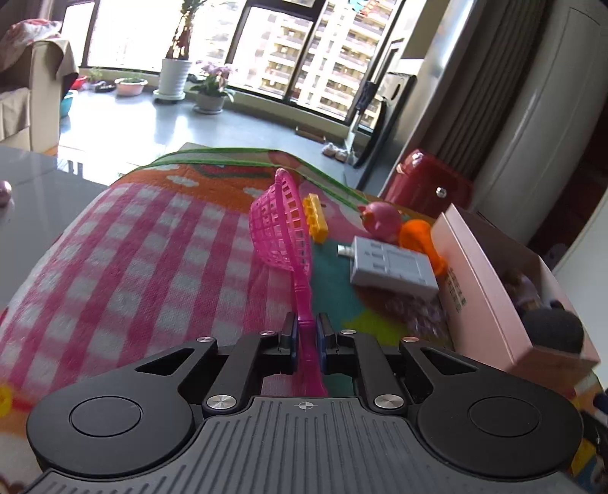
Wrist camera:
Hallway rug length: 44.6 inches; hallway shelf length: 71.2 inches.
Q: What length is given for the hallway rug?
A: The hallway rug's length is given as 44.6 inches.
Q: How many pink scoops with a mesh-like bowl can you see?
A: There is one pink mesh scoop.
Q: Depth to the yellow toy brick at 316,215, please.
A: around 271 millimeters
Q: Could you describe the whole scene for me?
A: A black gripper reaches over a colourful mat with a pink and white checked area, where a pink mesh scoop, a box and several small toys are lying. Behind it is a bright room with potted plants beside large windows. A tall apartment building is visible outside.
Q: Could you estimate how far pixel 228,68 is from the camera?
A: around 2200 millimeters
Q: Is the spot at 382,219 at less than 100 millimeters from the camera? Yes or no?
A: no
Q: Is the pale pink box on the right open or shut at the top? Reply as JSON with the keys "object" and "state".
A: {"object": "pale pink box", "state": "open"}
